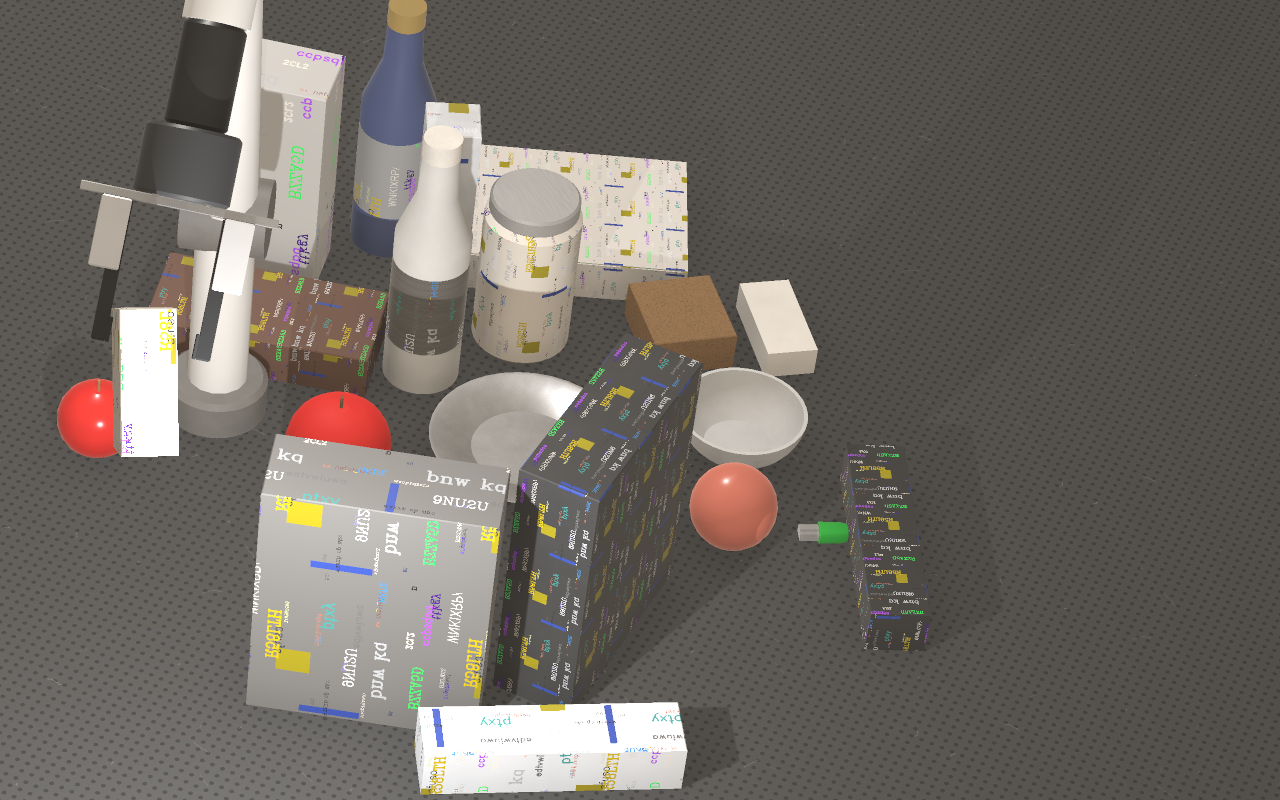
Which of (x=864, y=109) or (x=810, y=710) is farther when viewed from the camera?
(x=864, y=109)

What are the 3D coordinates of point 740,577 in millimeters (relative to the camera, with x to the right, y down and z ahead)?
(76, 134, 3289)

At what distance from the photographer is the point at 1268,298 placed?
11.847 feet

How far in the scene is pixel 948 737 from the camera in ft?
10.453

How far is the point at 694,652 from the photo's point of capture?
3.223 metres

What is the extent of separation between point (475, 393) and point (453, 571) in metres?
0.388

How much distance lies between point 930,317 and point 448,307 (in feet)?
1.405

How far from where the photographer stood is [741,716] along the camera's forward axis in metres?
3.179

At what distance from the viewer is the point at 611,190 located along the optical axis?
3567 mm

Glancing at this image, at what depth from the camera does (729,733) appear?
3.165m

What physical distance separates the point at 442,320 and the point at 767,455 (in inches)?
10.67

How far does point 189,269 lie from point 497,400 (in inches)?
10.49

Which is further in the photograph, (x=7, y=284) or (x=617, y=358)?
(x=7, y=284)

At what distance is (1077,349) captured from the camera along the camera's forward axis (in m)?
3.534

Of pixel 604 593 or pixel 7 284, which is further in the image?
pixel 7 284

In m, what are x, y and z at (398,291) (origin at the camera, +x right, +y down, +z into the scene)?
(-0.186, -0.083, 3.351)

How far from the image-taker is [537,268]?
11.071 feet
